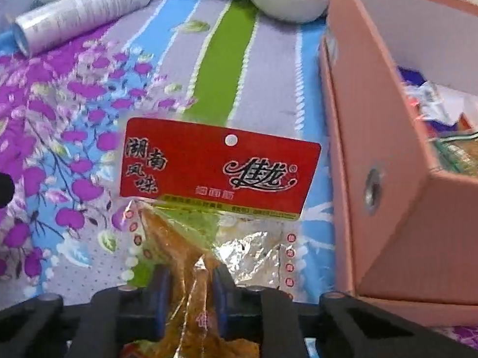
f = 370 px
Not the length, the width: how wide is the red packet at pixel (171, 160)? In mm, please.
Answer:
40mm
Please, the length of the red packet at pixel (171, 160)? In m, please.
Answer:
0.092m
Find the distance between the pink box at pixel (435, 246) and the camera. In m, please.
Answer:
0.127m
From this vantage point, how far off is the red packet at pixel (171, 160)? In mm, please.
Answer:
167mm
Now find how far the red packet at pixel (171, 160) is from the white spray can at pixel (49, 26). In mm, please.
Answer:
346mm
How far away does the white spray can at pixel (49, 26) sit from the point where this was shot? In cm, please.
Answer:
40.4cm
